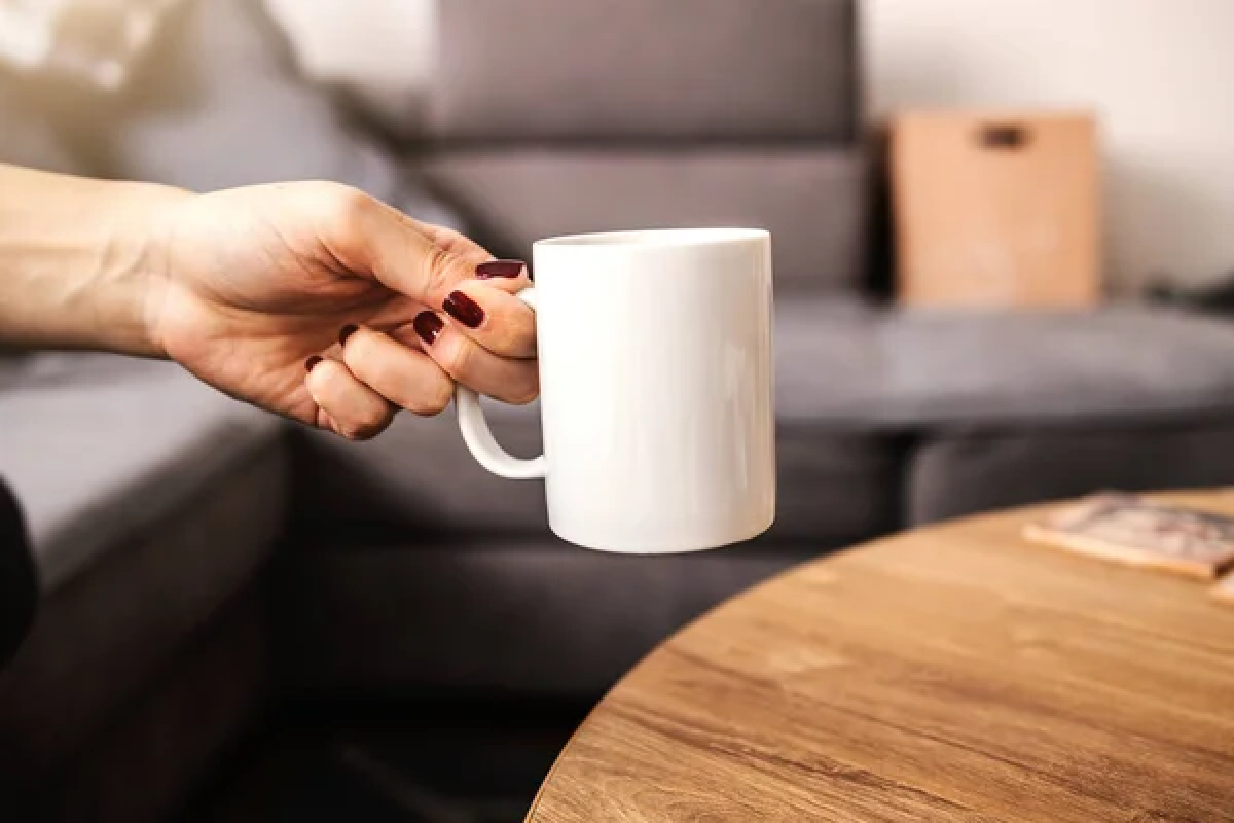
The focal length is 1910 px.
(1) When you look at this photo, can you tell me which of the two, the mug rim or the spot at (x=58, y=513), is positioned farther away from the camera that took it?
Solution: The spot at (x=58, y=513).
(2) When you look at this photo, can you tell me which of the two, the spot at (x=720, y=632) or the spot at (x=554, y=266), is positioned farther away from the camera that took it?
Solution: The spot at (x=720, y=632).
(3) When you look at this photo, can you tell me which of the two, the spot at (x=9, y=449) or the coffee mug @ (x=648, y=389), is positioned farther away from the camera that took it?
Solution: The spot at (x=9, y=449).
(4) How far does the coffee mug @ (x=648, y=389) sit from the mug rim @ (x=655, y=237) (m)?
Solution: 0.075 metres.
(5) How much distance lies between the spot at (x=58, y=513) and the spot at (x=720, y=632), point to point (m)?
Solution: 0.362 metres.
